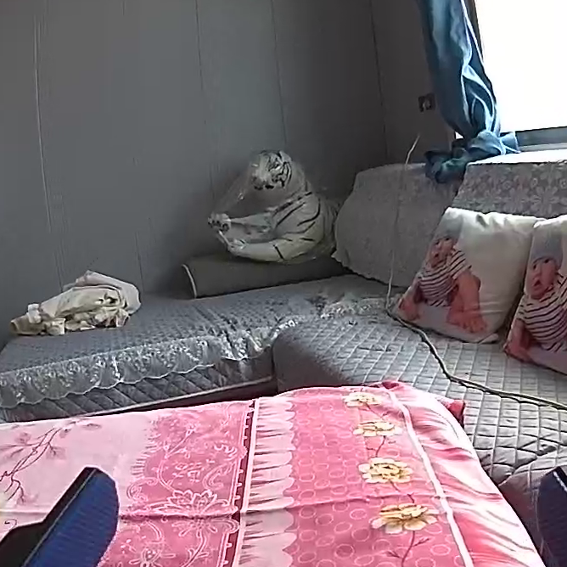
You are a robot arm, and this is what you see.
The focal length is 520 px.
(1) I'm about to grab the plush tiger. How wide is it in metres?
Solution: 0.49 m
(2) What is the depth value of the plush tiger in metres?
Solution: 2.30 m
